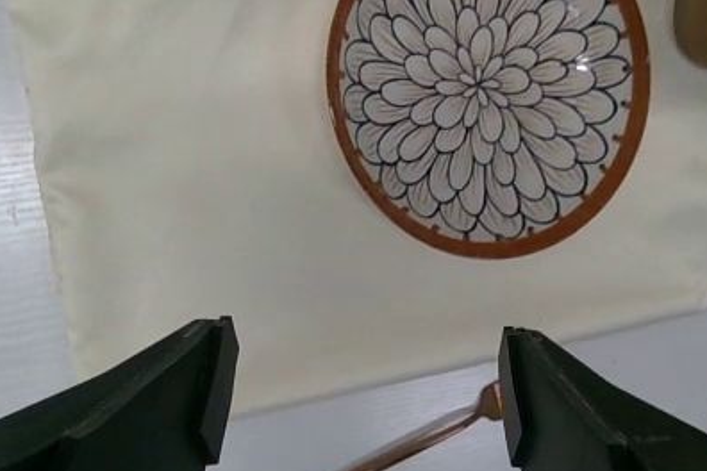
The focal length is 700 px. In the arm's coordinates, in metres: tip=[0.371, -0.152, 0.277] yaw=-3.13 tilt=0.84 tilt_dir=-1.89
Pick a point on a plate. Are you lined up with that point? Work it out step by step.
Plate: at (488, 49)
Spot straight below the gripper: (223, 247)
Gap right in the image ~ 0.159 m
Gap up in the image ~ 0.118 m
Image right, in the arm's axes = (cos(yaw), sin(yaw)) = (cos(-3.13), sin(-3.13)) = (-1.000, -0.012)
Image up, in the arm's axes = (-sin(yaw), cos(yaw)) = (0.012, -1.000)
Move = gap right * image right + gap up * image up = 0.159 * (-1.000, -0.012) + 0.118 * (0.012, -1.000) = (-0.158, -0.120) m
Goal = tip + move = (0.371, -0.152) + (-0.158, -0.120) = (0.213, -0.272) m
Length of the move = sqrt((-0.158)**2 + (-0.120)**2) = 0.198 m
Lined up (within 0.02 m)? 0.198 >= 0.02, so no
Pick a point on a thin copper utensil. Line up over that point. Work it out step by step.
Thin copper utensil: at (436, 432)
Spot straight below the gripper: (223, 247)
Gap right in the image ~ 0.135 m
Gap up in the image ~ -0.125 m
Image right, in the arm's axes = (cos(yaw), sin(yaw)) = (cos(-3.13), sin(-3.13)) = (-1.000, -0.012)
Image up, in the arm's axes = (-sin(yaw), cos(yaw)) = (0.012, -1.000)
Move = gap right * image right + gap up * image up = 0.135 * (-1.000, -0.012) + (-0.125) * (0.012, -1.000) = (-0.137, 0.123) m
Goal = tip + move = (0.371, -0.152) + (-0.137, 0.123) = (0.234, -0.029) m
Length of the move = sqrt((-0.137)**2 + 0.123**2) = 0.184 m
Lined up before the move (within 0.02 m)? 0.184 >= 0.02, so no
